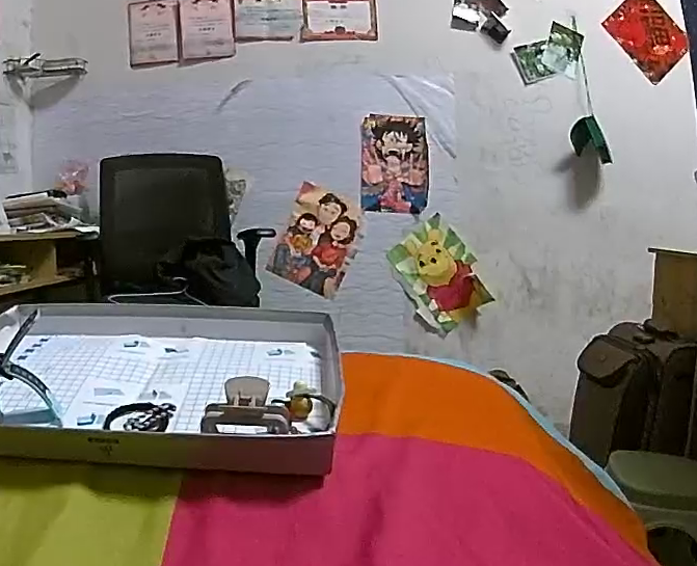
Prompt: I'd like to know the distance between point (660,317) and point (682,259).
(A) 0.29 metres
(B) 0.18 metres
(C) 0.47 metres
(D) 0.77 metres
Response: B

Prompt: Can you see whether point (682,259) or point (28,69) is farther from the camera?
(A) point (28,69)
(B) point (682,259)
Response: A

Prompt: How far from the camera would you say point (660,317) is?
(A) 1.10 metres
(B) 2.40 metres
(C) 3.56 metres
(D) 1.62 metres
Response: D

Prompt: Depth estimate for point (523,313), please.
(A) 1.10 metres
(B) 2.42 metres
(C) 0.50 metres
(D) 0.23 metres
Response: B

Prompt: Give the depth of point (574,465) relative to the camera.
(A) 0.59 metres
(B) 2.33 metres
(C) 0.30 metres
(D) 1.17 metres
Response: A

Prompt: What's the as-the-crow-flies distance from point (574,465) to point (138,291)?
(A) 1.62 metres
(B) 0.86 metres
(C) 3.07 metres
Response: A

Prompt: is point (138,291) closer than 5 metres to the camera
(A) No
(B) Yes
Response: B

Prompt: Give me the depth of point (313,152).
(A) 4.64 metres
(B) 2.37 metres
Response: B

